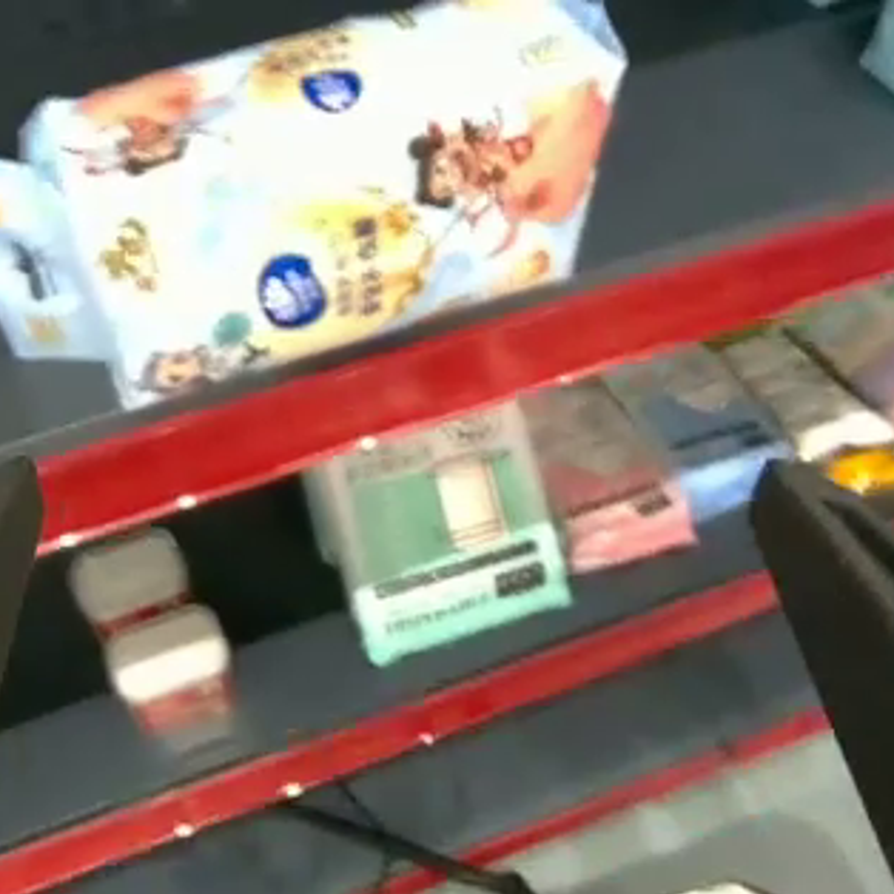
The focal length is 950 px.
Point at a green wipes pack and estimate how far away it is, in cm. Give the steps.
Location: (431, 511)
Endpoints: (340, 566), (543, 500)
Apparent size = sqrt((543 - 340)^2 + (566 - 500)^2) = 213 px
Actual size ≈ 17.0 cm
Distance = focal length * actual size / apparent size = 950 * 17.0 / 213 = 75.8 cm
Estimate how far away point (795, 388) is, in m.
0.83
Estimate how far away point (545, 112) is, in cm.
33.4
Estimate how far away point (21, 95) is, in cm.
50.9
